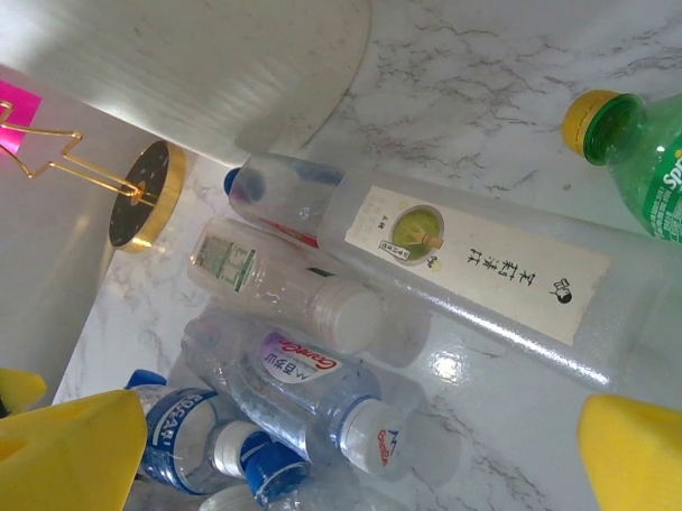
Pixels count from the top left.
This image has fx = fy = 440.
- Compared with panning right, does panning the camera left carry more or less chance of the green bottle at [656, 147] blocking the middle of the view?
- Less.
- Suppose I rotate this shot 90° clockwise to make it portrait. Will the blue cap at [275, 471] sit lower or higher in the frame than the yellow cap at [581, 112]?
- Higher.
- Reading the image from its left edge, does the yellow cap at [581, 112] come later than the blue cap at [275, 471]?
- Yes.
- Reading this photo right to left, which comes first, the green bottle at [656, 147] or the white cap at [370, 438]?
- The green bottle.
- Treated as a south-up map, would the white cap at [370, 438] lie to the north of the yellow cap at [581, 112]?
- Yes.
